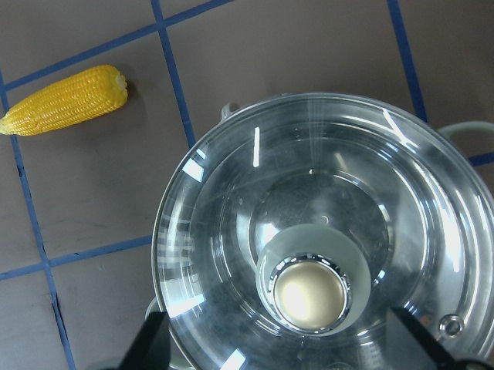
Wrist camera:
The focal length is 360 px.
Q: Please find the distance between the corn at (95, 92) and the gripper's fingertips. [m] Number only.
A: 0.328
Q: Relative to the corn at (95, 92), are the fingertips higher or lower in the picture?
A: lower
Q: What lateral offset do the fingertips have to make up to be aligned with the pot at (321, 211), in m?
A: right by 0.056
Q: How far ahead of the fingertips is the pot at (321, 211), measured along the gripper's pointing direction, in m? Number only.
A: 0.180
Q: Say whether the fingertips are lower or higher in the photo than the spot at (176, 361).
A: higher
